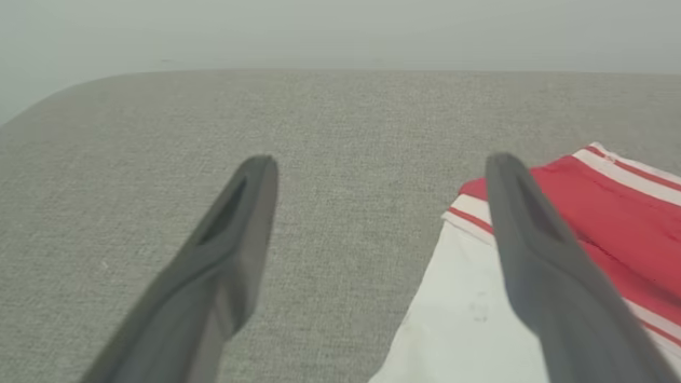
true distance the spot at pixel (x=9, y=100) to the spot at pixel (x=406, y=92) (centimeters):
63.5
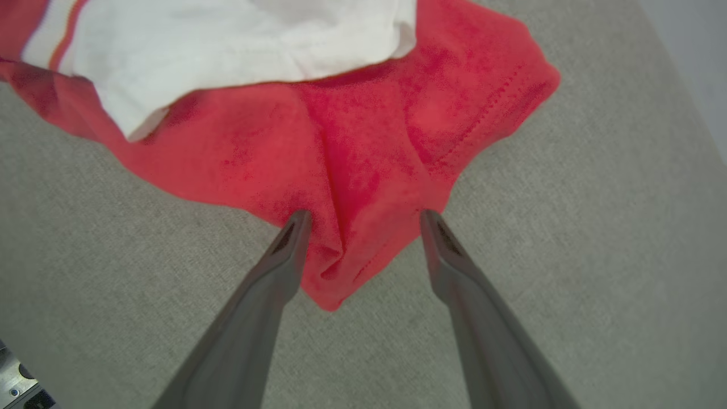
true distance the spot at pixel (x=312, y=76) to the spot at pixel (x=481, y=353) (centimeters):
10.7
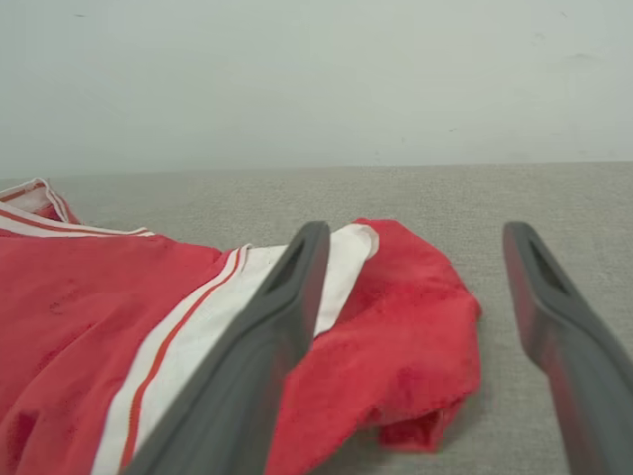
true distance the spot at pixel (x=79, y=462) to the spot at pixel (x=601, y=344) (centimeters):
18.9
